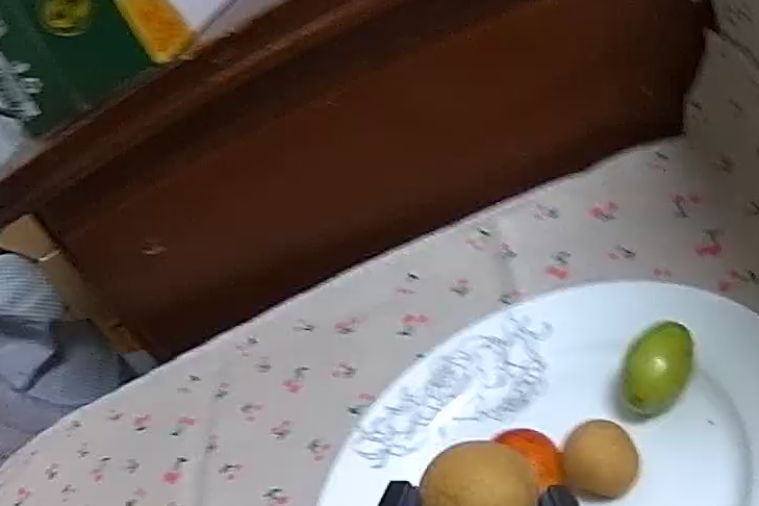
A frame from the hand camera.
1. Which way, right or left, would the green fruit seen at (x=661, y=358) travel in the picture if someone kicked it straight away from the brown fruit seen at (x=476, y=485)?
right
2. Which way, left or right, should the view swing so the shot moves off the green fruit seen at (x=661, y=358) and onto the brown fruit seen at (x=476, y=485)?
left
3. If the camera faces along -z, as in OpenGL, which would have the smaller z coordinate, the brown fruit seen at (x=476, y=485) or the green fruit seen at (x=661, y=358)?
the green fruit
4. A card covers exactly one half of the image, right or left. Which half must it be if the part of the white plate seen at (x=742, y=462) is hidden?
right
